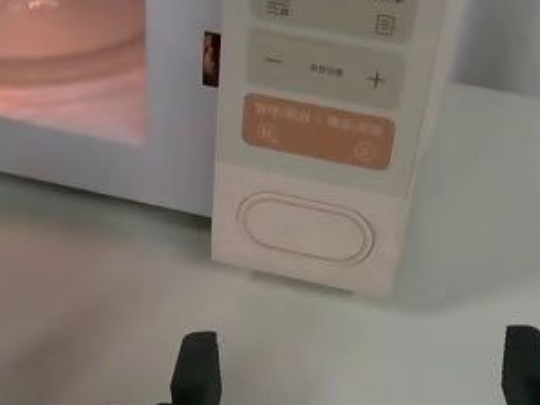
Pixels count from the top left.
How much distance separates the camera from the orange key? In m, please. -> The camera is 0.277 meters from the orange key.
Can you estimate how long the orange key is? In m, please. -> Roughly 0.059 meters.
